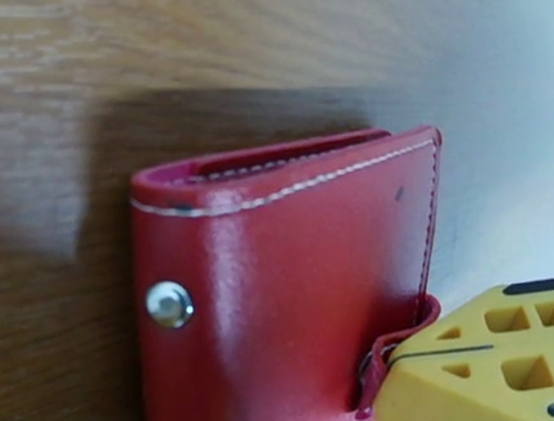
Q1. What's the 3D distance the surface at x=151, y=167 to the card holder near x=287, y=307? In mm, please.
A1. Somewhere around 30 mm.

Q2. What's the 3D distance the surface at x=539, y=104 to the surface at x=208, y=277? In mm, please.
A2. Somewhere around 210 mm.

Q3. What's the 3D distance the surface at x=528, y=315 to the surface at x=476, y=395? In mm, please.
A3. Somewhere around 34 mm.

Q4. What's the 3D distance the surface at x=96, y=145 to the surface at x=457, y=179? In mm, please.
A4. Somewhere around 120 mm.

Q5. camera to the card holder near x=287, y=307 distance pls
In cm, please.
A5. I'd estimate 8.3 cm.

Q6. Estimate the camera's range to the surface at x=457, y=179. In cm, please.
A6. It's about 15.9 cm away.

